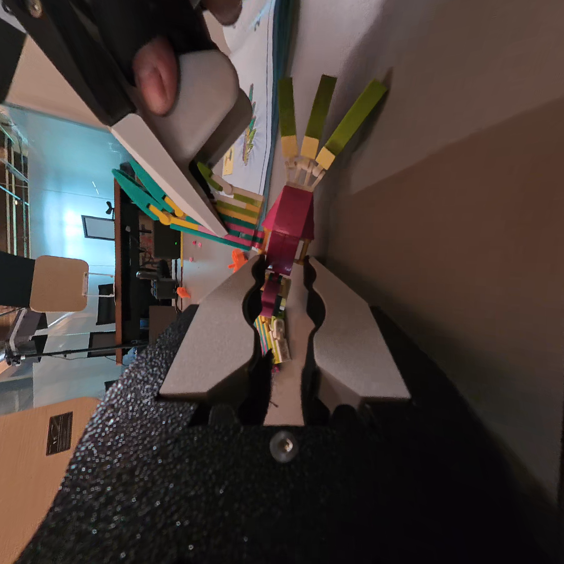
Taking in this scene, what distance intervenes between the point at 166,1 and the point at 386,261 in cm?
13.3

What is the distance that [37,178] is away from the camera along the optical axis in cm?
291.2

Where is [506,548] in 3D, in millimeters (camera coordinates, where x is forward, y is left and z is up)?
(39, -37, -44)

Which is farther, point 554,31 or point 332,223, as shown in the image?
point 332,223

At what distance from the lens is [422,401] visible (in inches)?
2.44

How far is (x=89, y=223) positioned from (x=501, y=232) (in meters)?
2.760

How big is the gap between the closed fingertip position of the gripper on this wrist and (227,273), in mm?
150

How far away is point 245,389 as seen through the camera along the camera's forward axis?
0.236 feet

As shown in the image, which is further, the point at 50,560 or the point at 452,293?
the point at 452,293

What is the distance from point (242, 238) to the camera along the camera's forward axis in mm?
135

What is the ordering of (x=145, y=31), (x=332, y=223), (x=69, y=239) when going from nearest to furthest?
1. (x=145, y=31)
2. (x=332, y=223)
3. (x=69, y=239)

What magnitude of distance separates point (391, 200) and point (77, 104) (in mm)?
4641

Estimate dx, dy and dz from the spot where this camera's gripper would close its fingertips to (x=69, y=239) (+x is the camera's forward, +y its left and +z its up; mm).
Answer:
(2967, 2798, 540)

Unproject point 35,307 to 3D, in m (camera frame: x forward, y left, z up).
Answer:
(1.270, 1.321, -0.139)

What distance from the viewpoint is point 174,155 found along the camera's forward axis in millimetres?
111

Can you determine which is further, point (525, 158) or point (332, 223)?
point (332, 223)

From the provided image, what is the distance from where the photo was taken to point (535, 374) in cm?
6.8

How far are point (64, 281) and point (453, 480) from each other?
6.166ft

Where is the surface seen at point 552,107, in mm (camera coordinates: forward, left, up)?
(65, -74, 48)

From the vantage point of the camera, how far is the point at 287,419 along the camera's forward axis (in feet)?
0.579

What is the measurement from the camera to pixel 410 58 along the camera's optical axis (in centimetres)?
9.8

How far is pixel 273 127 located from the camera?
0.615 feet

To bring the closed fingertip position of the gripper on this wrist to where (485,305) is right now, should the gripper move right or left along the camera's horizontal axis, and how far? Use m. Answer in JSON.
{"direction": "right", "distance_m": 0.066}

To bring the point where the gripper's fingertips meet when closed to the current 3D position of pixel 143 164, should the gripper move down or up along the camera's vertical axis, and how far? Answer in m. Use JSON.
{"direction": "up", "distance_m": 0.039}

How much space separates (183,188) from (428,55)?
115 mm

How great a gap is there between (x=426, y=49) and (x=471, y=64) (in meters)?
0.022

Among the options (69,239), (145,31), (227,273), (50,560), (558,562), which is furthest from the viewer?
(69,239)
